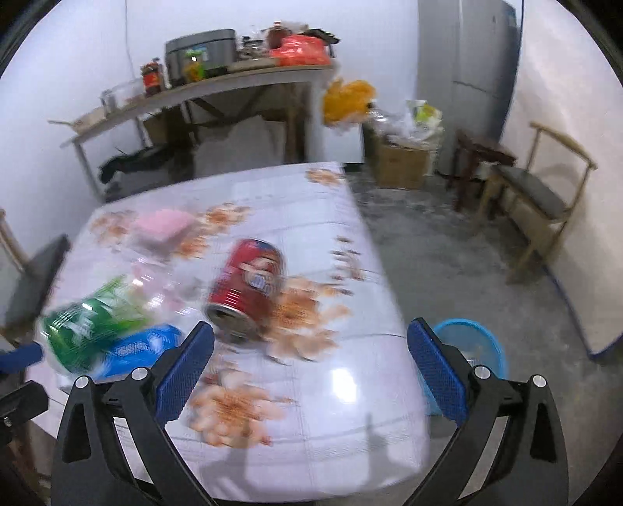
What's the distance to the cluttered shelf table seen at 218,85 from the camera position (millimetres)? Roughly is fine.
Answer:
569 millimeters
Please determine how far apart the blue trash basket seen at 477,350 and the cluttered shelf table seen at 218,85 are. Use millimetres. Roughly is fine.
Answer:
1083 millimeters
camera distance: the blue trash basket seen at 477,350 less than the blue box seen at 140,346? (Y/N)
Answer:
N
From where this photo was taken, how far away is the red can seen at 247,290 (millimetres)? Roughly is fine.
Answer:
214 millimeters
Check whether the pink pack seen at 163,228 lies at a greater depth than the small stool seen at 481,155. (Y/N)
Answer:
N
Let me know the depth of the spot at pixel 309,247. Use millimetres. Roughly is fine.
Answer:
337 millimeters
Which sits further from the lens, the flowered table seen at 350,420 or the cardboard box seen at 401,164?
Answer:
The cardboard box
